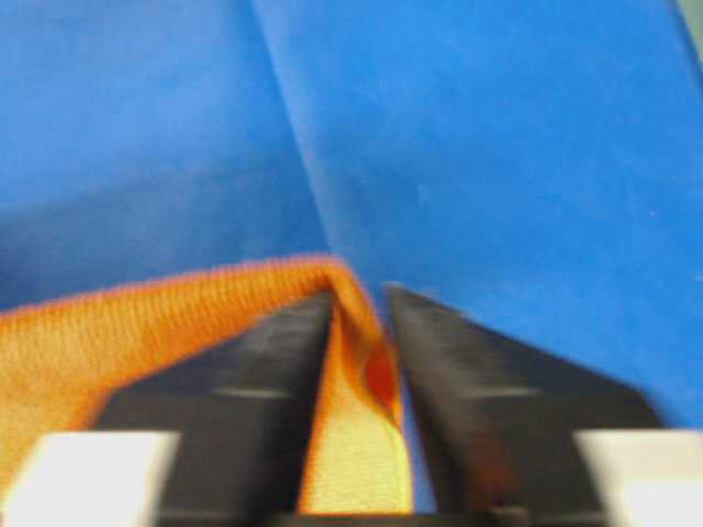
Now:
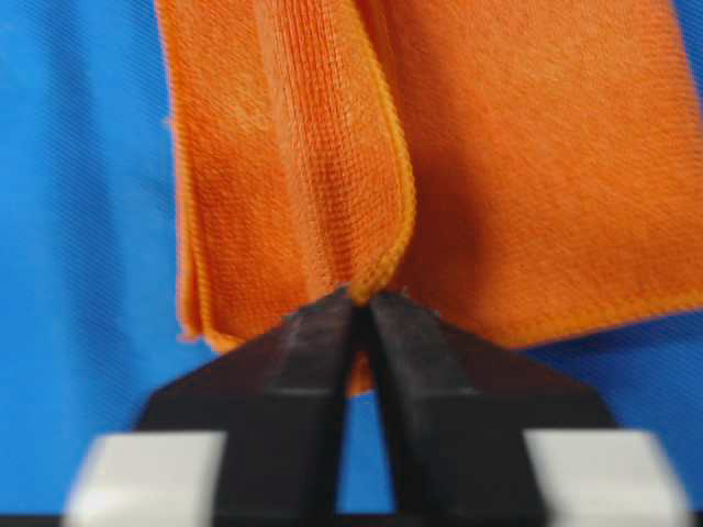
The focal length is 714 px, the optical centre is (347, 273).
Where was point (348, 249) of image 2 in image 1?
out of view
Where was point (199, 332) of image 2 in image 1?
out of view
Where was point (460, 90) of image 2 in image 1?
out of view
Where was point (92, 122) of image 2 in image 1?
out of view
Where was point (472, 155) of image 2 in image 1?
out of view
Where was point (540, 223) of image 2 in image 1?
out of view
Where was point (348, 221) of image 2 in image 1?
out of view
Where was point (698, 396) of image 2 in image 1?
out of view
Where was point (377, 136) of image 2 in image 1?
out of view
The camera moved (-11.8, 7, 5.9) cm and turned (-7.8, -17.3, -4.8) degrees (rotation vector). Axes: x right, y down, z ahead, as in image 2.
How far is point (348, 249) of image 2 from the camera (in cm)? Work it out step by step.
Same point in image 1: out of view, so can't triangulate
Depth ~ 17.9 cm
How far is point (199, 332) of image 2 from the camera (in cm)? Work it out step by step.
Same point in image 1: out of view, so can't triangulate
Depth ~ 19.2 cm
